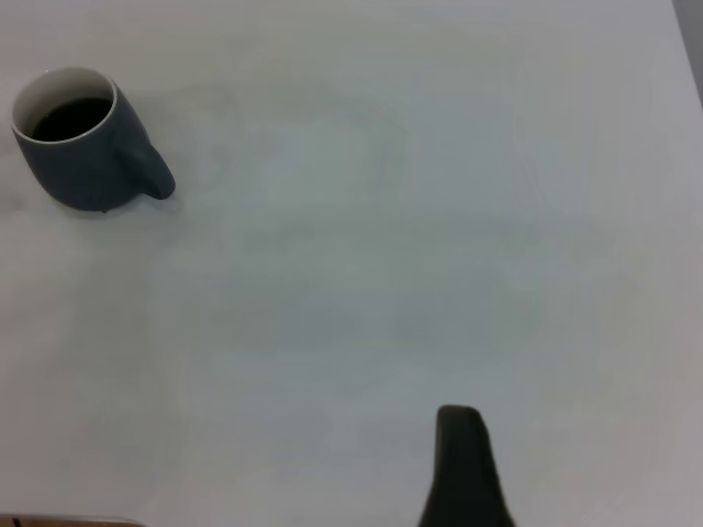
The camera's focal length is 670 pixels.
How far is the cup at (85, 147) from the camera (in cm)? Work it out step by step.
True size ≈ 9.4 cm
Edges: (35, 177), (138, 116)
Apparent size = √((138 - 35)² + (177 - 116)²) = 120 px
Depth = focal length × true size / apparent size = 670 × 9.4 / 120 = 52.5 cm
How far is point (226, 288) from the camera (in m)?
0.531
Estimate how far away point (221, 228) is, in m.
0.558
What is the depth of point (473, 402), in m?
0.488
